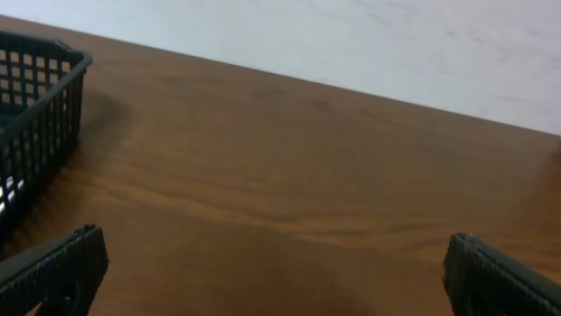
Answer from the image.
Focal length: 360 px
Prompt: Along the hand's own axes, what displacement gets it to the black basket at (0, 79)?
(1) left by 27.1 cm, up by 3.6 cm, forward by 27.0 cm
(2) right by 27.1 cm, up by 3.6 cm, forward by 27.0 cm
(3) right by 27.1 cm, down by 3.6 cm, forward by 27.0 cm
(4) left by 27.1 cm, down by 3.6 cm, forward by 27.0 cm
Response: (4)

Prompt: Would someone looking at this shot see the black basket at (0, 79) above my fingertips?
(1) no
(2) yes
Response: (2)

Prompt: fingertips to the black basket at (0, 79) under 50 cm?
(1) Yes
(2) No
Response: (1)

